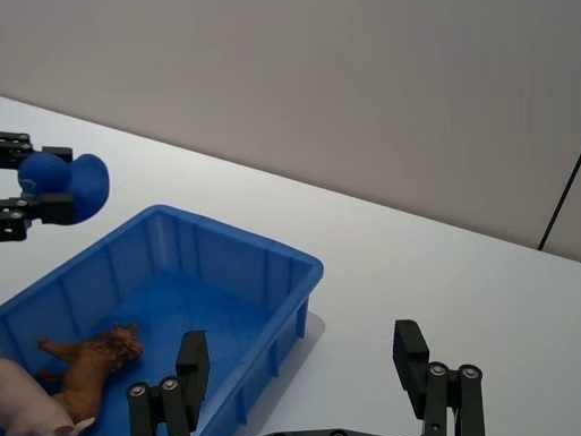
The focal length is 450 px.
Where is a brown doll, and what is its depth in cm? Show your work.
Location: (93, 362)
Endpoints: (85, 339), (99, 409)
Apparent size = √((99 - 85)² + (409 - 339)²) = 71 px
Physical size ≈ 5.2 cm
Distance = focal length · physical size / apparent size = 450 · 5.2 / 71 = 33.0 cm
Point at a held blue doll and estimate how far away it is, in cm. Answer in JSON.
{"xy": [82, 181], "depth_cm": 27.1}
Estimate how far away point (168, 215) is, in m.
0.407
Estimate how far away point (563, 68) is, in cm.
41.0
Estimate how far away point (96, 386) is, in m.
0.309
